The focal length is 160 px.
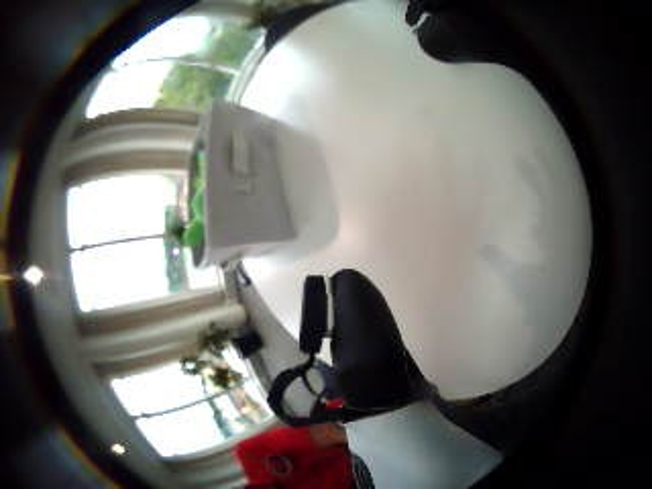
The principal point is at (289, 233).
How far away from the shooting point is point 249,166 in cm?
24.8

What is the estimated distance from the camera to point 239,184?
0.23m
